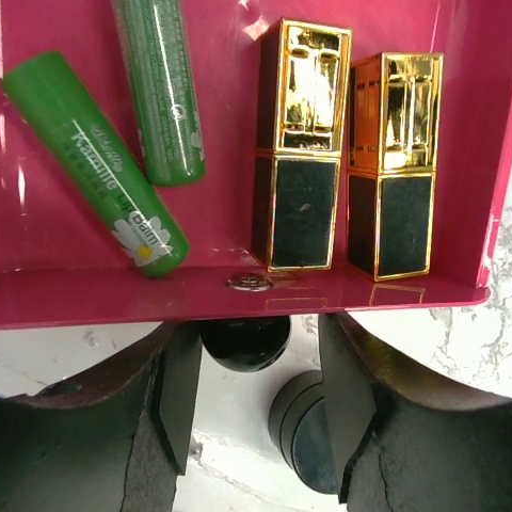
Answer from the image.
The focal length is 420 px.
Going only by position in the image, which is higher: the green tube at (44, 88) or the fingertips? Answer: In the image, the green tube at (44, 88) appears higher than the fingertips.
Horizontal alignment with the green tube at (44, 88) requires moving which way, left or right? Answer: Hmm, left.
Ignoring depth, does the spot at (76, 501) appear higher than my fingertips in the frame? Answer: No.
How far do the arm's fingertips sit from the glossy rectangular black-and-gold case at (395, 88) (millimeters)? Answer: The fingertips are 86 mm from the glossy rectangular black-and-gold case at (395, 88).
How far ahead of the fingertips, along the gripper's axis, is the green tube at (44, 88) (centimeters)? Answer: About 2.2 cm.
